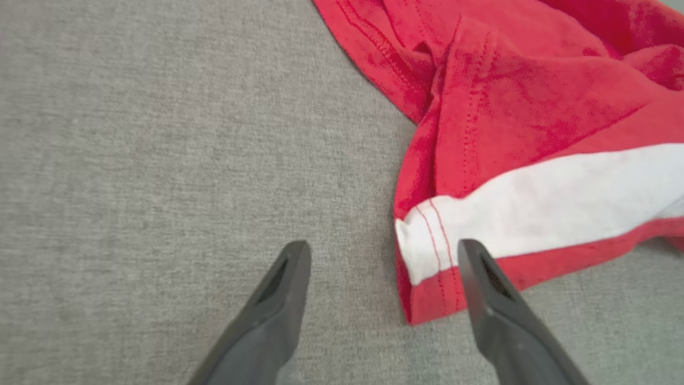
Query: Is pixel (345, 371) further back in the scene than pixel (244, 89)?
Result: nope
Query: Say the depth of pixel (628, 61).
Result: ~0.20 m
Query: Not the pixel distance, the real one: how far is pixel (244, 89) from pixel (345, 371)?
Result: ~0.11 m
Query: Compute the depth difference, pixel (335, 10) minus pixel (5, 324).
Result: ~0.07 m
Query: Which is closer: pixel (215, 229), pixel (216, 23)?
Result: pixel (215, 229)
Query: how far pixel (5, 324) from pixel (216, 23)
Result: ~0.13 m
